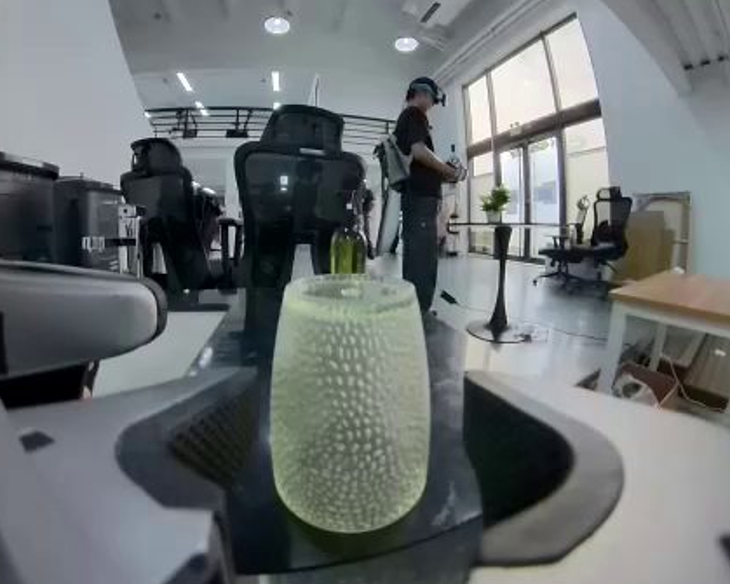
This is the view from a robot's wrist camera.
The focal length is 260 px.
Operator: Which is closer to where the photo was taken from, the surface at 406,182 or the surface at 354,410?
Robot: the surface at 354,410
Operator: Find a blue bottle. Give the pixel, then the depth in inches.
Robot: not in frame
